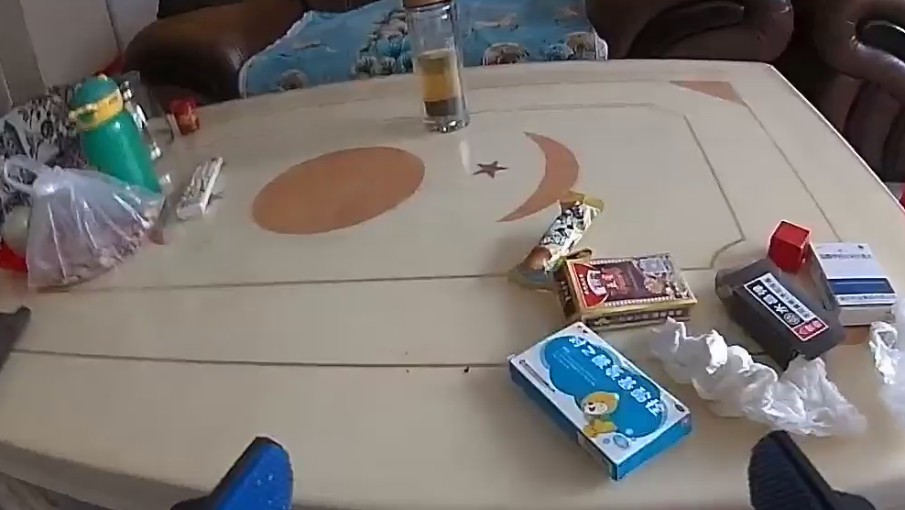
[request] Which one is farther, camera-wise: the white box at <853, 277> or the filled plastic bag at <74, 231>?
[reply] the filled plastic bag
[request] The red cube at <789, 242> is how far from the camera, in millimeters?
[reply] About 431 millimeters.
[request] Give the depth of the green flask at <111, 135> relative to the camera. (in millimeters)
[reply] I'd say 536 millimeters.
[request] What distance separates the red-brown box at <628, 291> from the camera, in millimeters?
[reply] That's 410 millimeters.
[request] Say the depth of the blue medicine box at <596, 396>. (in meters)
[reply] That's 0.336 meters.
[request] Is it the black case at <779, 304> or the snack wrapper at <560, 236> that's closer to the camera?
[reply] The black case.
